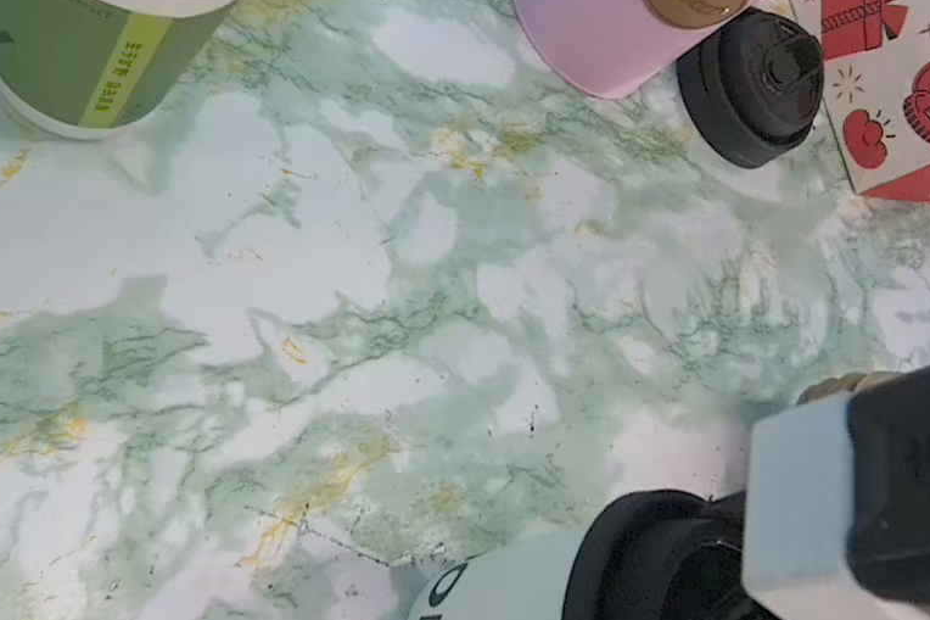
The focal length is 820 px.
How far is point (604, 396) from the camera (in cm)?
39.7
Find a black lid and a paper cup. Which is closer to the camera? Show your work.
Black lid: pixel (752, 71), depth ≈ 48.5 cm
Paper cup: pixel (95, 35), depth ≈ 23.6 cm
Depths: 23.6 < 48.5
Answer: paper cup
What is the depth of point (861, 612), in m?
0.118
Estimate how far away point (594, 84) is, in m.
0.455
